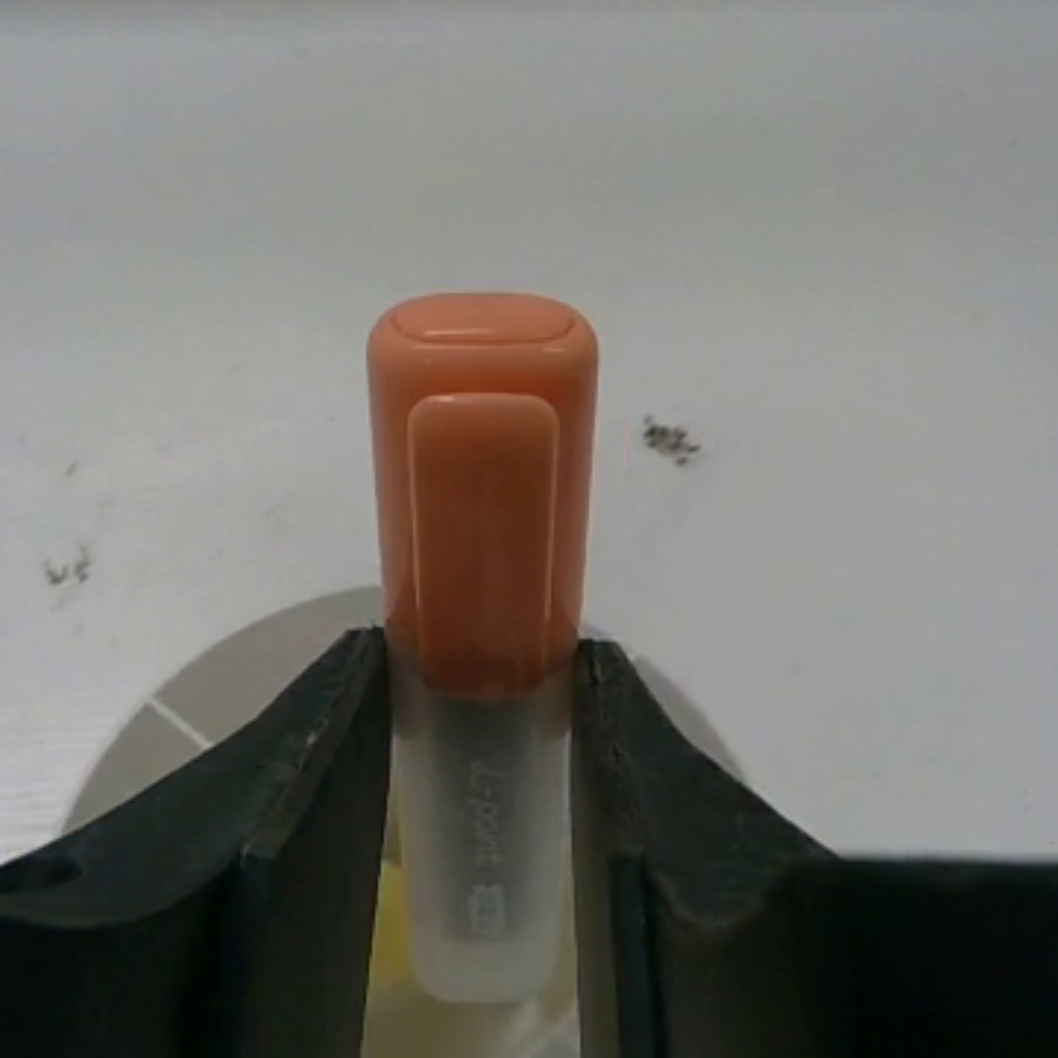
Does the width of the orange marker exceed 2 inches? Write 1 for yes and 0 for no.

0

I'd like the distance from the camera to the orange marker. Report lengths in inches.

4.7 inches.

